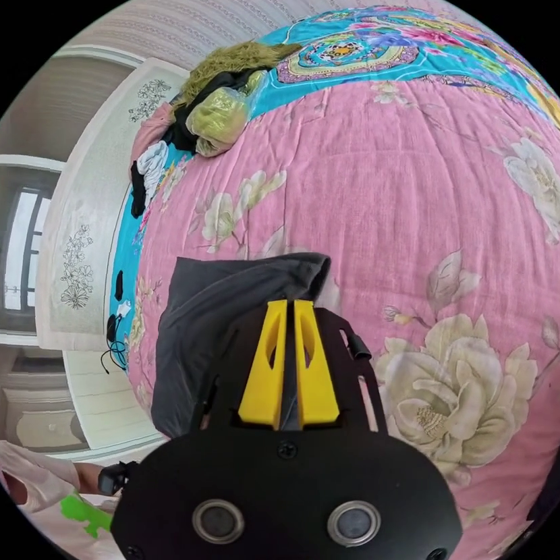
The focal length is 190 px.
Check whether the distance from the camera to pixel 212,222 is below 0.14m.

no

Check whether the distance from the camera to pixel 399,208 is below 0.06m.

no

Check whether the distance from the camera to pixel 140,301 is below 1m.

yes

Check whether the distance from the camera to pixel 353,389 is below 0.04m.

no

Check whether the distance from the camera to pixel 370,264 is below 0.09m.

no

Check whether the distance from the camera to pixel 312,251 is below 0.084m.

no

